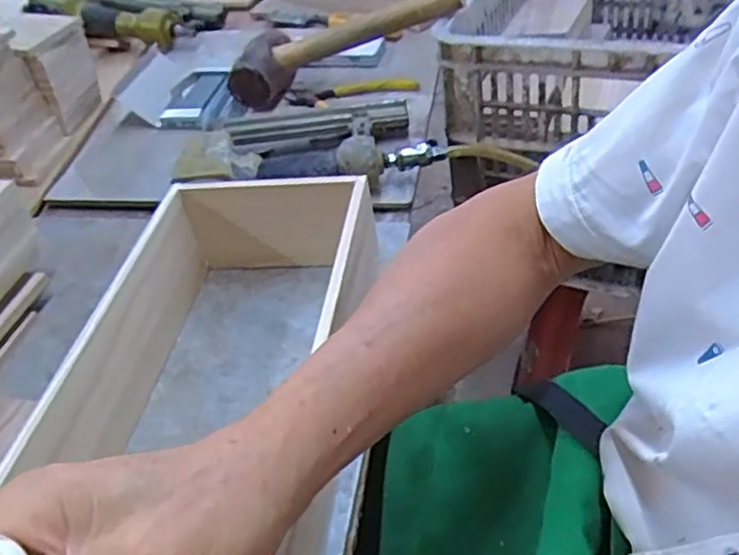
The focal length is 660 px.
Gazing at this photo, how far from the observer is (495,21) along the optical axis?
83.8 centimetres

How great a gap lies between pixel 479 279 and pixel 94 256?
17.31 inches

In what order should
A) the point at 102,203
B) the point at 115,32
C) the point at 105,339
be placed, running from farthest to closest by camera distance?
the point at 115,32, the point at 102,203, the point at 105,339

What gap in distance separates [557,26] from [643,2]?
0.37 metres

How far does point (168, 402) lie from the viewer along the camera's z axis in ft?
1.64

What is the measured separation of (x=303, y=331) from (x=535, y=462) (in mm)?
204

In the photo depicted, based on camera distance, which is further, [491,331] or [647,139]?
[491,331]

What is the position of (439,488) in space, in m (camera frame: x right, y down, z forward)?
(0.053, 0.161, 0.511)

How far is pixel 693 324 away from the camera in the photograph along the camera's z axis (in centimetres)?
28.4

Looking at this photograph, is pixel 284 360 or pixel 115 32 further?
pixel 115 32

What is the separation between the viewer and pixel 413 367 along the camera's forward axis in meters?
0.29

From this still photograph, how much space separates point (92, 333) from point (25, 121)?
42.8 centimetres

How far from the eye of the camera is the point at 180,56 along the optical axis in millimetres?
938

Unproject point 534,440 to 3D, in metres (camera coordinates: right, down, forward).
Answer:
(0.121, 0.119, 0.485)

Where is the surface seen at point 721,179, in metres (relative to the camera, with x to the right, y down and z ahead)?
(0.136, -0.038, 0.251)

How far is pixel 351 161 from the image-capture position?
2.044 feet

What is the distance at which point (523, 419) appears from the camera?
1.650ft

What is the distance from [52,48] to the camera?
0.77 meters

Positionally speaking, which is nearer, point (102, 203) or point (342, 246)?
point (342, 246)

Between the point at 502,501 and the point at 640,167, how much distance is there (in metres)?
0.28

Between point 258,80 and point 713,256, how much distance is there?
2.026 ft

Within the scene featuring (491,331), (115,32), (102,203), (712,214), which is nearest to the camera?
(712,214)

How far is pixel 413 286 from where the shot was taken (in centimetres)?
31.8
